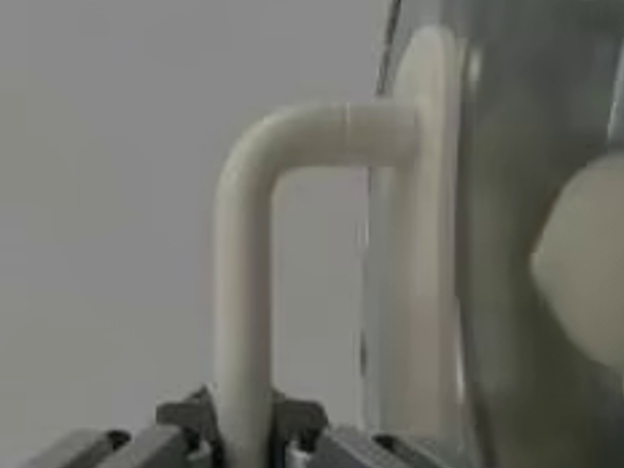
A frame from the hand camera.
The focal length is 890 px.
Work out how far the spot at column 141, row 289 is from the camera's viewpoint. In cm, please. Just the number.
53.3
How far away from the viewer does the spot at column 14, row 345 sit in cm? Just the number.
51.6
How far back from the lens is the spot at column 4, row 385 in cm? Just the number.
51.3
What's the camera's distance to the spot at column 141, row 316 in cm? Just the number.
53.1
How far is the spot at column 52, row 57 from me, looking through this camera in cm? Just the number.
53.8
